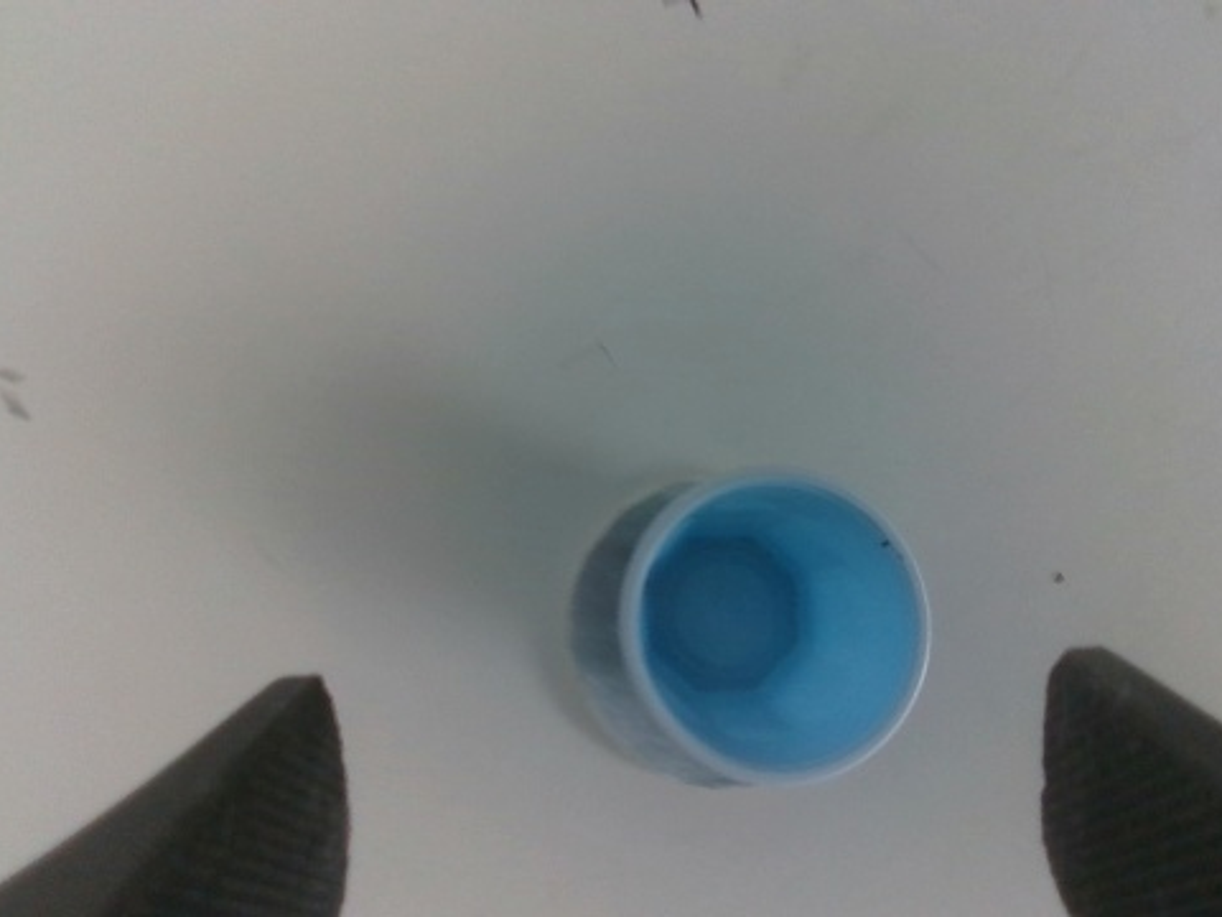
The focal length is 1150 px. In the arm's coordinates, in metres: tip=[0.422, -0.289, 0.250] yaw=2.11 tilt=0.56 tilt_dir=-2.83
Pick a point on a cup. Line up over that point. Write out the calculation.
Cup: at (747, 632)
Spot straight below the gripper: (590, 685)
Offset right in the image ≈ 0.045 m
Offset up in the image ≈ 0.013 m
Image right, in the arm's axes = (cos(yaw), sin(yaw)) = (cos(2.11), sin(2.11)) = (-0.513, 0.858)
Image up, in the arm's axes = (-sin(yaw), cos(yaw)) = (-0.858, -0.513)
Move = offset right × image right + offset up × image up = 0.045 × (-0.513, 0.858) + 0.013 × (-0.858, -0.513) = (-0.034, 0.032) m
Target = tip + move = (0.422, -0.289) + (-0.034, 0.032) = (0.388, -0.257) m
Distance to move = √((-0.034)² + 0.032²) = 0.047 m
Lined up before the move (within 0.02 m)? 0.047 ≥ 0.02, so no
